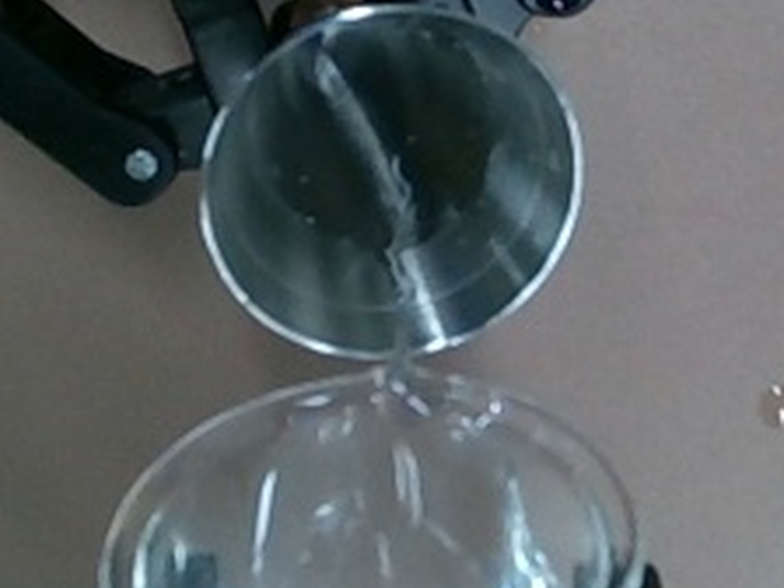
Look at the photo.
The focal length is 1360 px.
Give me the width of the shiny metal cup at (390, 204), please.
About 4.3cm across.
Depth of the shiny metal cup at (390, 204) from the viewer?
Somewhere near 15.8cm.
